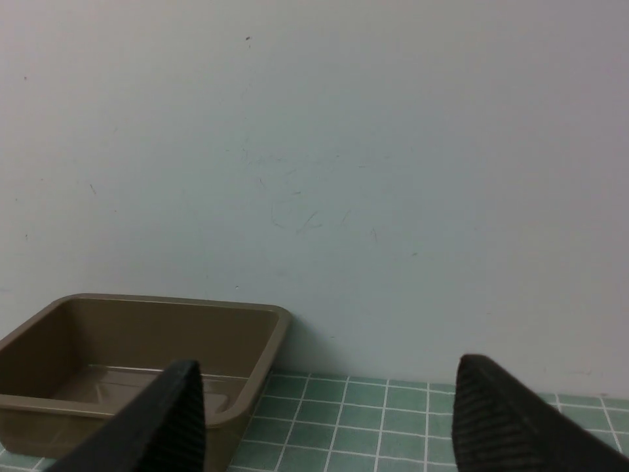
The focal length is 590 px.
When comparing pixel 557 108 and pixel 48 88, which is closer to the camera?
pixel 557 108

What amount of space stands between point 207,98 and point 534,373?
47.8 centimetres

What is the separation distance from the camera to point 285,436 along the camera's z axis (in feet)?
2.057

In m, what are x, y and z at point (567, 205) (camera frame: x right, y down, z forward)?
(0.255, -0.031, 0.605)

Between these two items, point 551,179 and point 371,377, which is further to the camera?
point 371,377

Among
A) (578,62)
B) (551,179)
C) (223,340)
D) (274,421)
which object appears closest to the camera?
(578,62)

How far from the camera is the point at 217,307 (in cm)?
70.9

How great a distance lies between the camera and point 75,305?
0.745m

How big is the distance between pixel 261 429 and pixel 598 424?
0.357 metres

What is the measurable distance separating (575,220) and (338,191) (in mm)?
244

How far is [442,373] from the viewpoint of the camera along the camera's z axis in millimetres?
706

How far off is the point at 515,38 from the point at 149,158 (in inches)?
15.83

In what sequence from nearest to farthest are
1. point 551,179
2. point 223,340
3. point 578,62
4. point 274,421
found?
point 578,62 < point 551,179 < point 274,421 < point 223,340

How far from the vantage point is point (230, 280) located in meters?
0.714

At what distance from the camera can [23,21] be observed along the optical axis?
2.110 ft

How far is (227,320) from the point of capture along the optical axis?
71.1 cm

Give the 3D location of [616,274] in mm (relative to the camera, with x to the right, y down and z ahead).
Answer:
(314, 40, 622)

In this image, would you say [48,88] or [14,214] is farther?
[14,214]

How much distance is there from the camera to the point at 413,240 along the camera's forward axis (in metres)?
0.651

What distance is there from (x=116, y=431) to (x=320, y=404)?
61.1cm

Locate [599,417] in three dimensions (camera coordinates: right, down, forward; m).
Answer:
(0.305, 0.195, 0.638)

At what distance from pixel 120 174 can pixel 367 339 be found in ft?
1.144

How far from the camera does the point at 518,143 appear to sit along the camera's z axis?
0.591m
